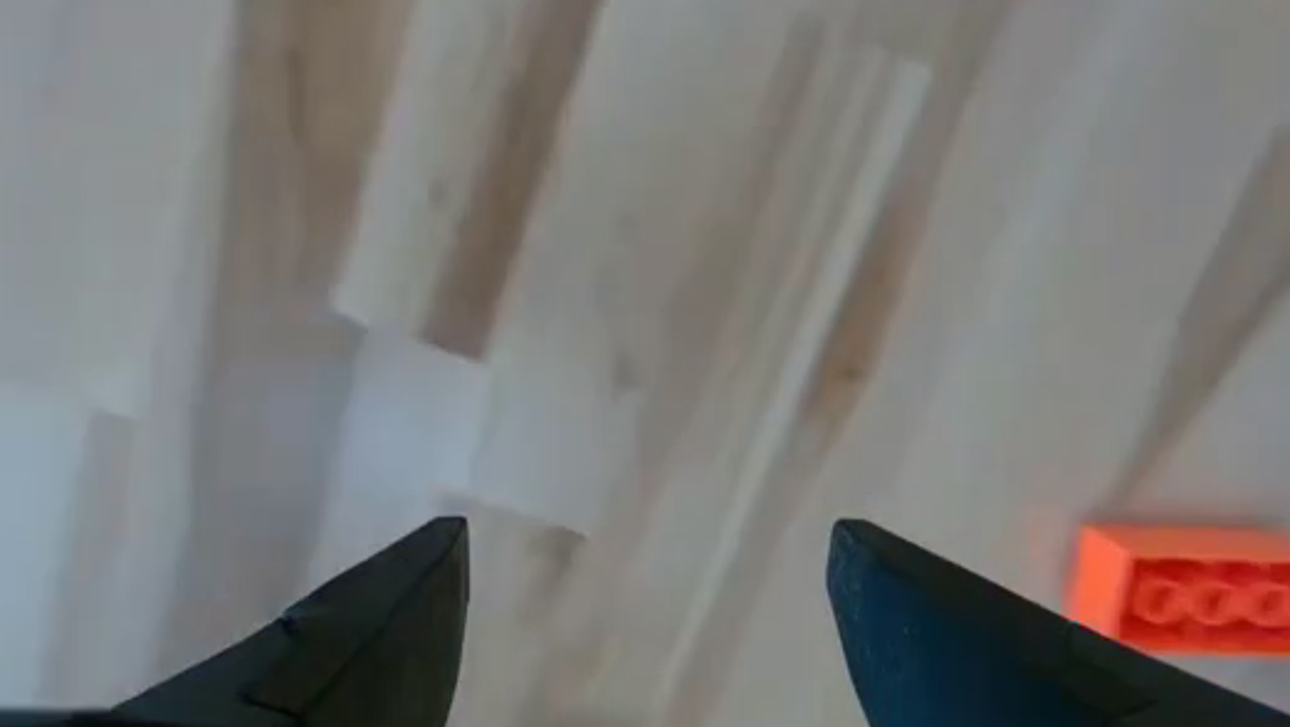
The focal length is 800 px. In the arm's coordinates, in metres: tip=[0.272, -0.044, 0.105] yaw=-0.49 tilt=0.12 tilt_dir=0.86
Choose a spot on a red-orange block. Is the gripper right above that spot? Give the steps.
Red-orange block: pixel (1197, 589)
Going straight down, the gripper lands at: (617, 390)
Gap right in the picture ~ 0.165 m
Gap up in the picture ~ -0.055 m
Picture right, in the arm's axes = (cos(yaw), sin(yaw)) = (cos(-0.49), sin(-0.49)) = (0.882, -0.471)
Picture up, in the arm's axes = (-sin(yaw), cos(yaw)) = (0.471, 0.882)
Move = gap right * picture right + gap up * picture up = 0.165 * (0.882, -0.471) + (-0.055) * (0.471, 0.882) = (0.120, -0.126) m
New position = tip + move = (0.272, -0.044) + (0.120, -0.126) = (0.392, -0.170) m
Distance to move = sqrt(0.120**2 + (-0.126)**2) = 0.174 m
Lined up (within 0.02 m)? 0.174 >= 0.02, so no
